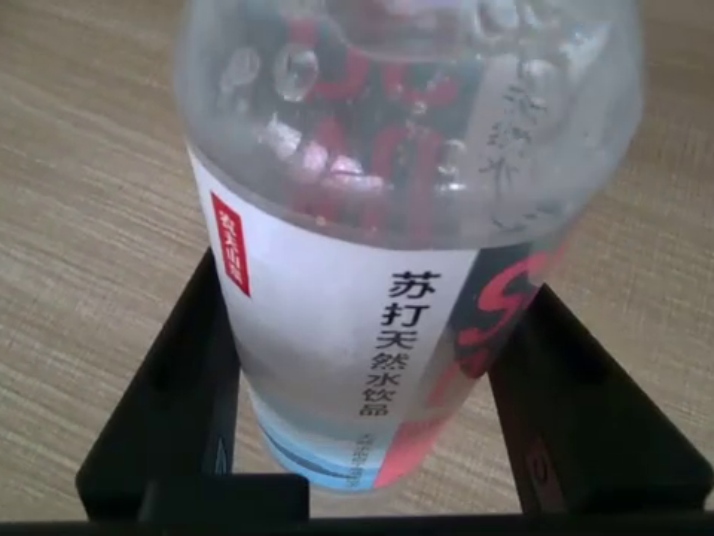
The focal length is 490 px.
Need depth of the point at (244, 444) from the camera.
A. 76.7 cm
B. 30.0 cm
C. 48.0 cm
D. 18.8 cm
Answer:
D
The point at (564, 355) further away than the point at (609, 218)?
A. No
B. Yes
Answer:
A
Is the point at (634, 343) less than 30 cm from the camera?
A. Yes
B. No
Answer:
A
Of the point at (91, 401) and the point at (289, 398), which is a longer way from the camera?
A. the point at (289, 398)
B. the point at (91, 401)
Answer:
B
Tell me how far into the scene the point at (197, 225) sits, measured from the camera.
A. 46.5 cm
B. 21.3 cm
Answer:
B
